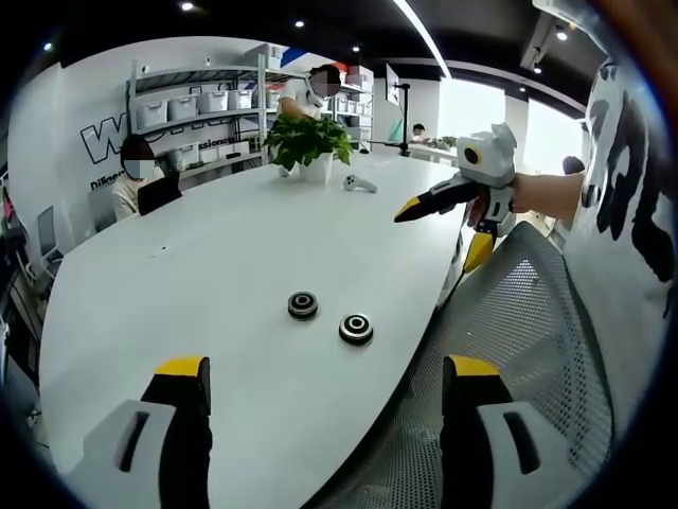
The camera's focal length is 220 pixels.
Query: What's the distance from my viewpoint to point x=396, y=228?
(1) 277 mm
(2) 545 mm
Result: 2
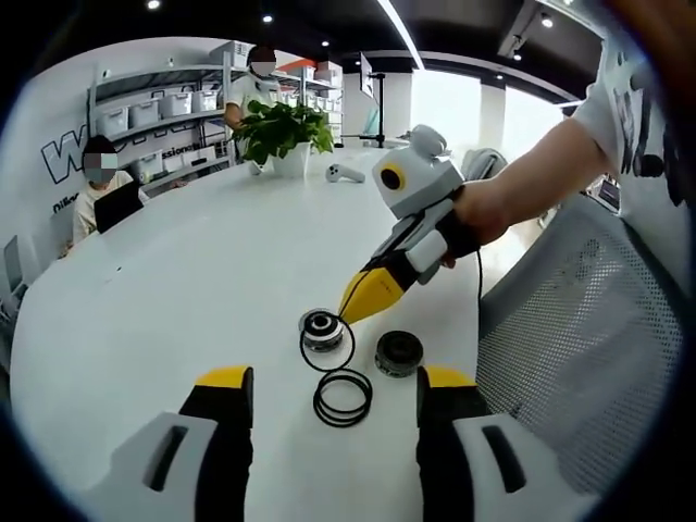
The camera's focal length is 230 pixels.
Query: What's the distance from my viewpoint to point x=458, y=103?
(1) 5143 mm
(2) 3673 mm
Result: 2
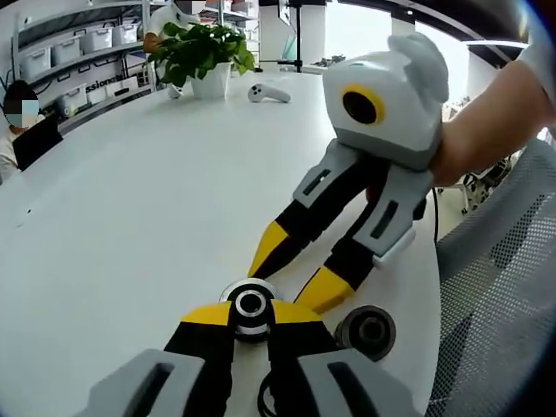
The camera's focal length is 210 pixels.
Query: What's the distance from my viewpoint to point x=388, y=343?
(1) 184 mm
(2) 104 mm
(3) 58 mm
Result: 2
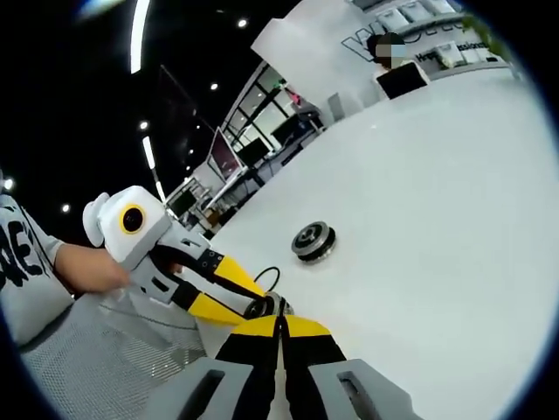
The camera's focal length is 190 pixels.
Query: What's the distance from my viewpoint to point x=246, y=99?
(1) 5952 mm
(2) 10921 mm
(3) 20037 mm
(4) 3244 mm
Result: 4
